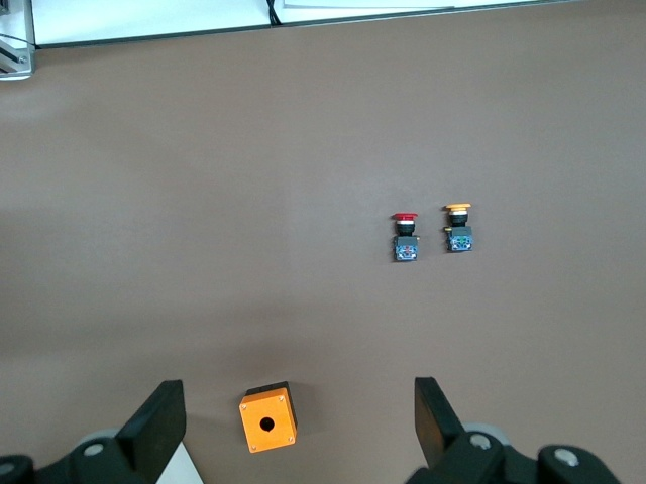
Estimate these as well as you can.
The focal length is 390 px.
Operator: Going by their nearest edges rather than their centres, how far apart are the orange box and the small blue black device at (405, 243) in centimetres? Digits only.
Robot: 26.5
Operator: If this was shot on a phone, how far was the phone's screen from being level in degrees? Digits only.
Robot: 1
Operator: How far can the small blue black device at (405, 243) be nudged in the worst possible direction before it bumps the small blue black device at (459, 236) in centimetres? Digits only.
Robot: 5.1
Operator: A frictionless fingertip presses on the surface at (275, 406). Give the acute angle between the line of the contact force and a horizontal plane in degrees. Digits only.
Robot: 88
